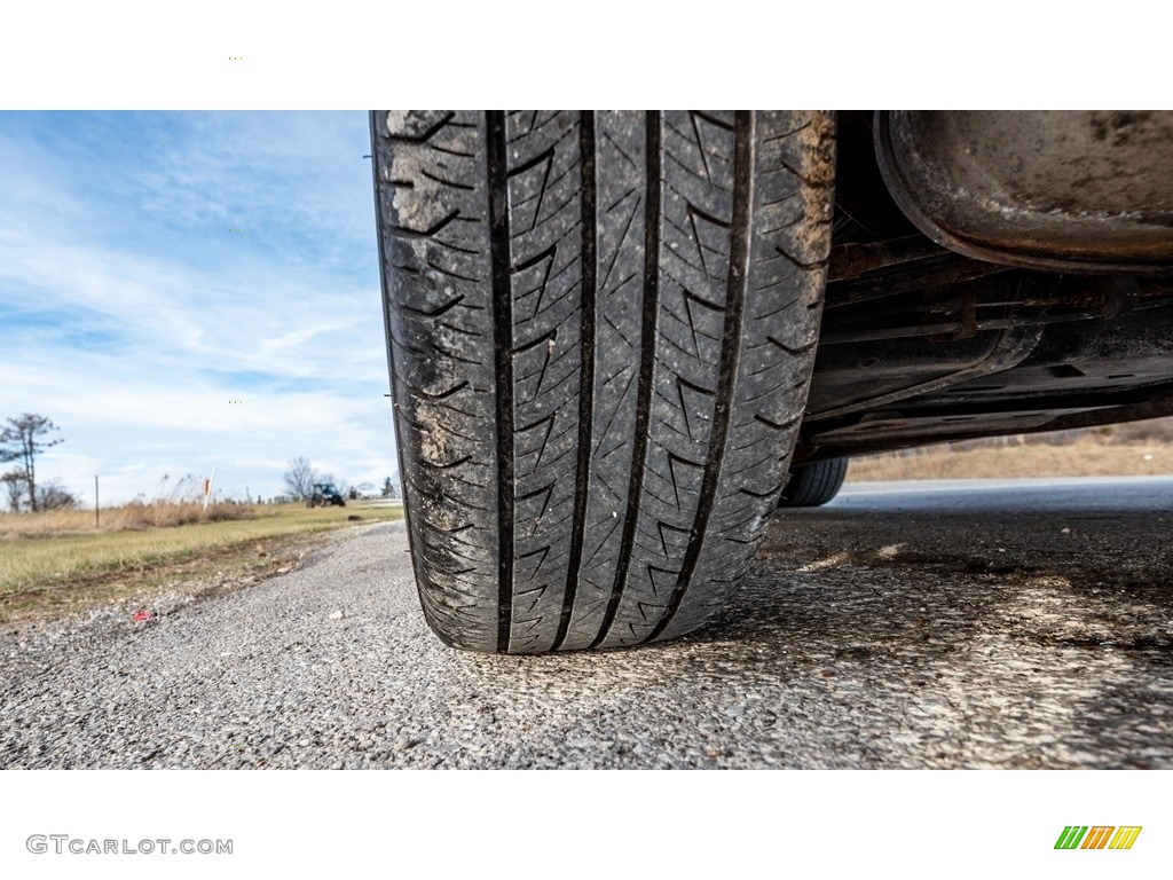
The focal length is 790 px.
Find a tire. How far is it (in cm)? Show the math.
Position in the image: (597, 360)
Edges: (541, 651), (639, 116)
Size in the image = √((639 - 541)² + (651 - 116)²) = 544 px
True size ≈ 30.0 cm
Distance = focal length × true size / size in the image = 790 × 30.0 / 544 = 43.6 cm
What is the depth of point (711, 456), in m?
0.47
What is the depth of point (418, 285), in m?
0.42
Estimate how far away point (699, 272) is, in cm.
41.9
